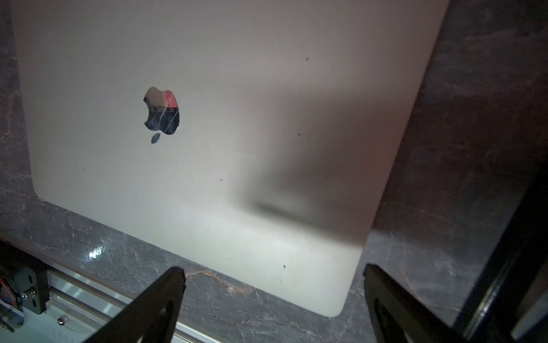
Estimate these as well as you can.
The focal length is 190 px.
- which direction should the robot hand go, and how much, to face the apple logo straight on
Use millimetres.
= left: 80; up: 66
- How far must the jaws travel forward to reach the level of the apple logo? Use millimetres.
= 80
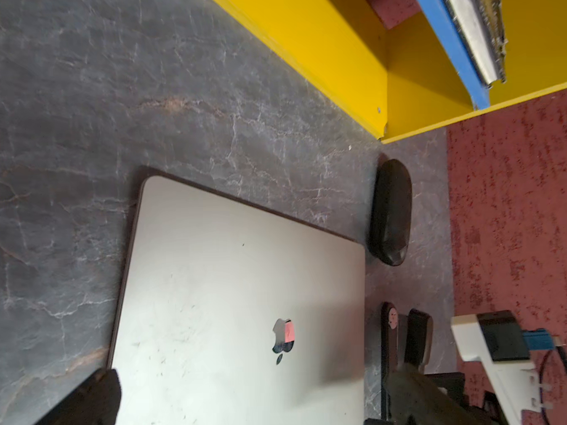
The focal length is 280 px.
- How far must the jaws travel forward to reach the level of the apple logo? Use millimetres.
= 139
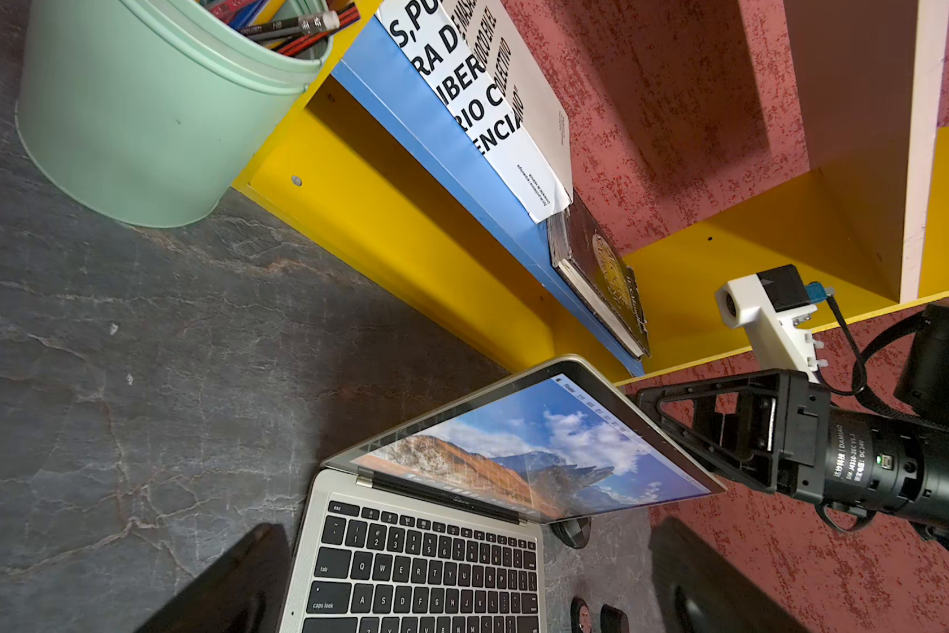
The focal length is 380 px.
- How far must the jaws travel forward to reach the level of the laptop lid? Use millimetres.
= 131
